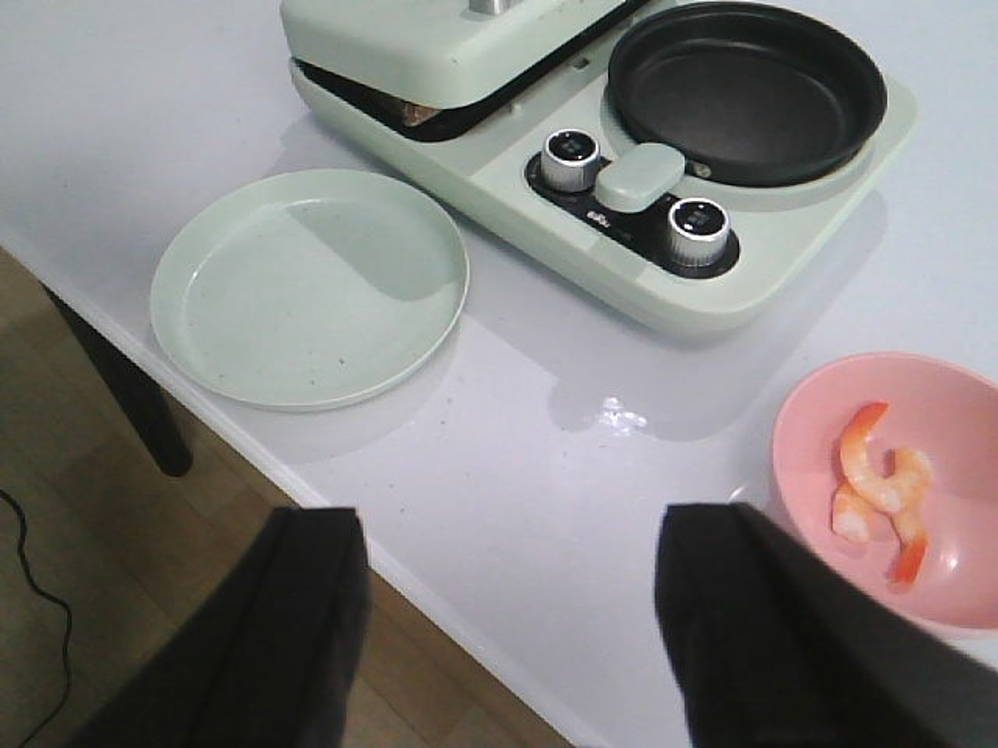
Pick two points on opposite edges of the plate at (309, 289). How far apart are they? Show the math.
Real size ≈ 18.3 cm
Opposite edges: (152, 290), (465, 290)
Size in the image = 465 - 152 = 313 px
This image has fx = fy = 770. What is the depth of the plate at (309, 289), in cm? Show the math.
Depth = focal length * real size / size in the image = 770 * 18.3 / 313 = 45.0 cm
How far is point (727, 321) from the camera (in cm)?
39.8
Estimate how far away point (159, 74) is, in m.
0.610
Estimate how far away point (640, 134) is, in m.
0.457
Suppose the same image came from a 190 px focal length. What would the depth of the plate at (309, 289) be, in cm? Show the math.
Depth = focal length * real size / size in the image = 190 * 18.3 / 313 = 11.1 cm
